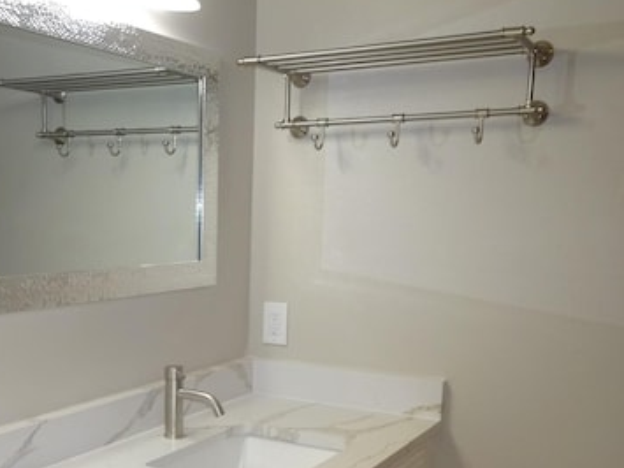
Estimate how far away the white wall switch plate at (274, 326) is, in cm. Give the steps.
Edge pixels: (275, 301), (274, 345)
Actual span ≈ 13.0 cm
Span in pixels = √((275 − 274)² + (345 − 301)²) = 44 px
Focal length ≈ 810 px
Distance from the camera = focal length × actual span ÷ span in pixels = 810 × 13.0 ÷ 44 = 239.3 cm
